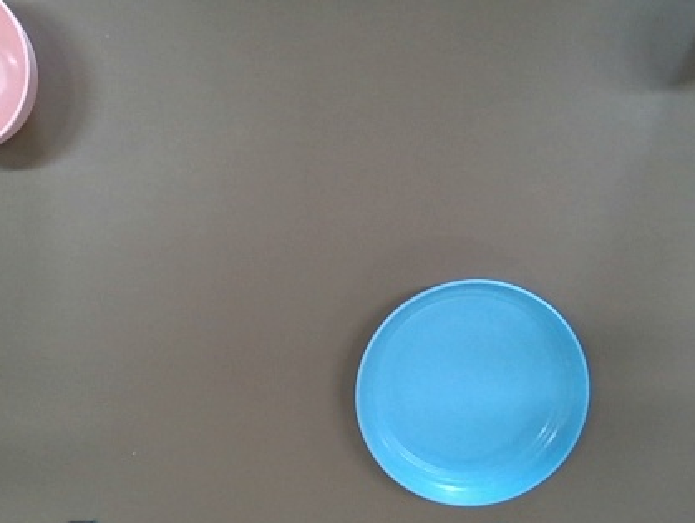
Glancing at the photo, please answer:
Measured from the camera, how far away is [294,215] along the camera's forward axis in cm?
55.1

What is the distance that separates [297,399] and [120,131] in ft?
0.90

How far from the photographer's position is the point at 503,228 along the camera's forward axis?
21.79 inches

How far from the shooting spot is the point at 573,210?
0.55 metres

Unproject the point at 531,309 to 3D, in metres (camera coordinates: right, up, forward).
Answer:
(0.156, -0.041, 0.547)

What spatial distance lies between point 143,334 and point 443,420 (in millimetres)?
275

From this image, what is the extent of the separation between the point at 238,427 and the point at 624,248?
1.219 feet

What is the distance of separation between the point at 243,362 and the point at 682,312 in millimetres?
387

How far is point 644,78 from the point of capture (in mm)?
546

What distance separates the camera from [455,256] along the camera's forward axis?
0.56 metres

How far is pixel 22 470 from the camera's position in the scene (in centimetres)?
56.4

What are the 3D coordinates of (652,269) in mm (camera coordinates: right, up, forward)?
(264, -8, 557)

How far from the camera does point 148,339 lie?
21.94 inches

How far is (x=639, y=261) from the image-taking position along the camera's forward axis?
0.56m

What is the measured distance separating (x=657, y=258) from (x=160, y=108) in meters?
0.44

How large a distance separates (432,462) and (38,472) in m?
0.36

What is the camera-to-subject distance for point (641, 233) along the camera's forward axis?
1.820ft

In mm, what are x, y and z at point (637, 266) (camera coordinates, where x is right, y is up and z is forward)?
(250, -5, 557)
